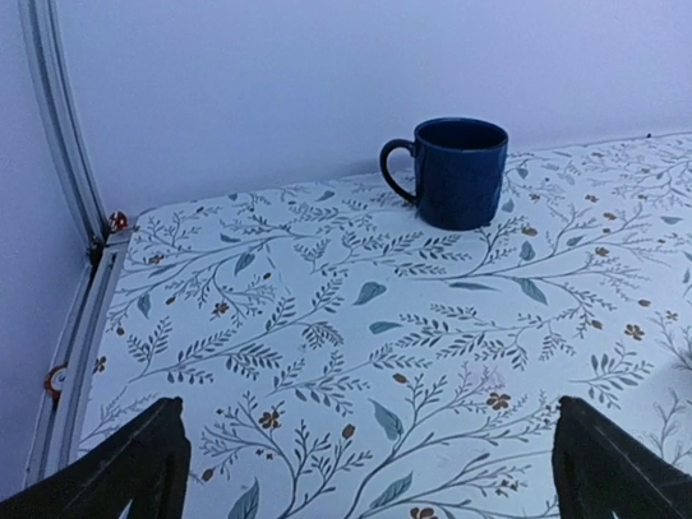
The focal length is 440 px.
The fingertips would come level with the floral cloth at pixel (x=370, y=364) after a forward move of 14.1 cm.
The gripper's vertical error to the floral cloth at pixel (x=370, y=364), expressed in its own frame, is 12.3 cm down.
